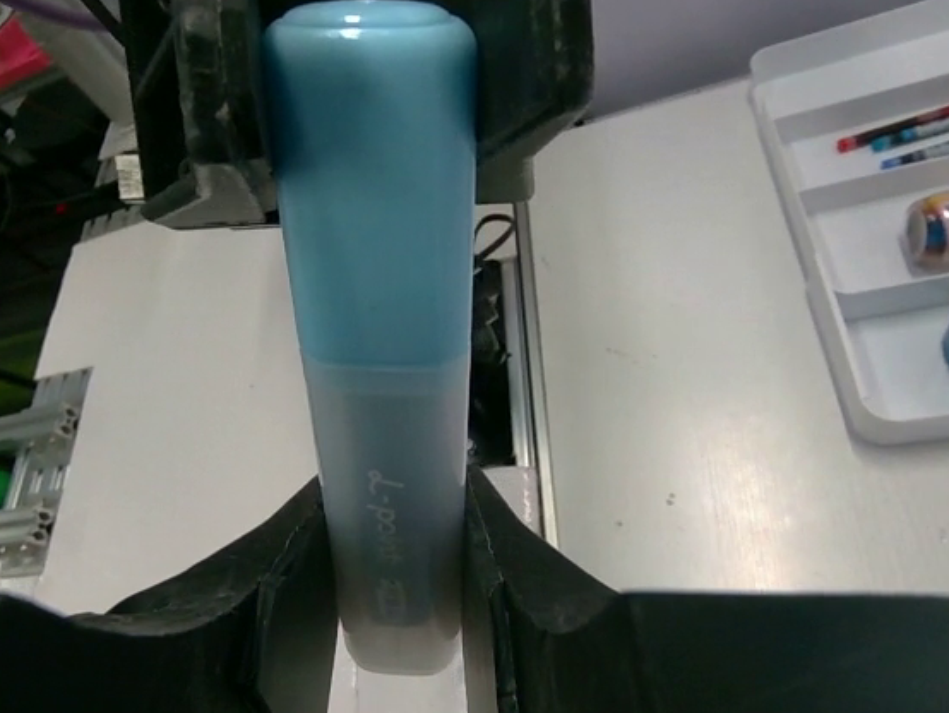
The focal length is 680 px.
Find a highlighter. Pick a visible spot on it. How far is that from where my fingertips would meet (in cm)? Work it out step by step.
Where the fingertips would meet: pixel (401, 477), depth: about 14.9 cm
Highlighter: pixel (370, 242), depth: about 8.5 cm
Forward = object depth - fingertip depth = 8.5 - 14.9 = -6.4 cm
Right of the fingertips: about -0.1 cm
Down from the fingertips: about -3.8 cm
Distance = sqrt(forward^2 + right^2 + down^2) = sqrt((-6.4)^2 + (-0.1)^2 + (-3.8)^2) = 7.4 cm
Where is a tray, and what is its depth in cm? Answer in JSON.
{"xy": [876, 353], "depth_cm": 46.8}
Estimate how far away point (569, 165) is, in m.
0.649
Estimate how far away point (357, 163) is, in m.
0.079
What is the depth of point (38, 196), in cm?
258.6
